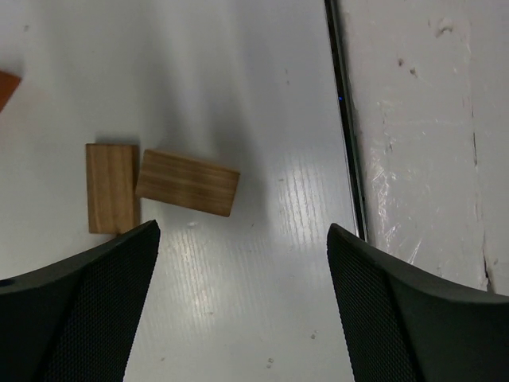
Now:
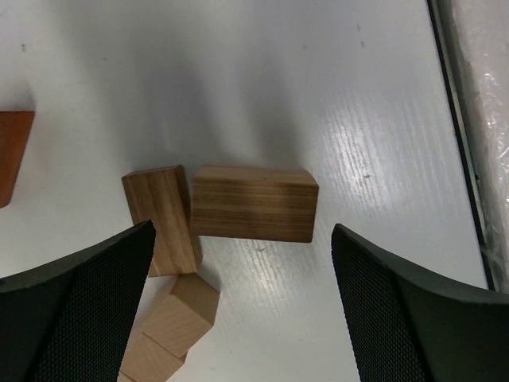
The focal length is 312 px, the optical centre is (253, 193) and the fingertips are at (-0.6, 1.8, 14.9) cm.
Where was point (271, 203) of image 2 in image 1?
[202, 180]
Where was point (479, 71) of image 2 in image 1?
[363, 118]
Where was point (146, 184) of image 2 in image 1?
[106, 152]
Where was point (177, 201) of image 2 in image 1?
[129, 171]
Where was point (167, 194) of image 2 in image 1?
[121, 163]
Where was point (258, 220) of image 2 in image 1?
[190, 192]
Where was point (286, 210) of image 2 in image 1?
[213, 187]
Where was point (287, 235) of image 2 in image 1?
[211, 208]
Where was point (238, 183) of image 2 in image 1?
[179, 160]
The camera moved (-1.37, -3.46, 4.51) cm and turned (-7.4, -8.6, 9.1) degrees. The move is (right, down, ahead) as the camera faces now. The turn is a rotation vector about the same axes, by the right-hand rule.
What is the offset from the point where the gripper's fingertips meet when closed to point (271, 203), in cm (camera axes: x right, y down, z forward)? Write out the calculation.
In image 1: (202, 180)
Lens distortion: small
With the camera's turn undone = (202, 180) rotated by (7.4, 8.6, -9.1) degrees = (244, 144)
Shift in y = 144 − 203 = -59 px
Pixels from centre = 144 − 193 = -49 px
Depth = (focal length × move down − pixels from centre × move ahead) ÷ shift = (312 × (-3.46) − (-49) × 4.51) ÷ (-59) = (-1079.52 − (-220.99)) ÷ (-59) = -858.53 ÷ (-59) = 14.6 cm
Right of the camera = (x − centre x) × depth ÷ focal length = (271 − 253) × 14.6 ÷ 312 = 0.8 cm
Down from the camera = (y − centre y) × depth ÷ focal length = (203 − 193) × 14.6 ÷ 312 = 0.5 cm
From the fingertips = (right, down, depth) − fingertips = (0.8, 0.5, 14.6) − (-0.6, 1.8, 14.9) = (1.4, -1.3, -0.3) cm
Between the fingers? maybe
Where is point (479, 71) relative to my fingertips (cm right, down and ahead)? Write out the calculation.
In image 1: (363, 118)
Lens distortion: small
With the camera's turn undone = (363, 118) rotated by (7.4, 8.6, -9.1) degrees = (407, 44)
Shift in x = 407 − 479 = -72 px
Pixels from centre = 407 − 253 = 154 px
Depth = (focal length × move right − pixels from centre × move ahead) ÷ shift = (312 × (-1.37) − 154 × 4.51) ÷ (-72) = (-427.44 − 694.54) ÷ (-72) = -1121.98 ÷ (-72) = 15.6 cm
Right of the camera ≈ 11.5 cm
Down from the camera ≈ -6.2 cm
From the fingertips = (right, down, depth) − fingertips = (11.5, -6.2, 15.6) − (-0.6, 1.8, 14.9) = (12.1, -8.0, 0.7) cm
Between the fingers? no
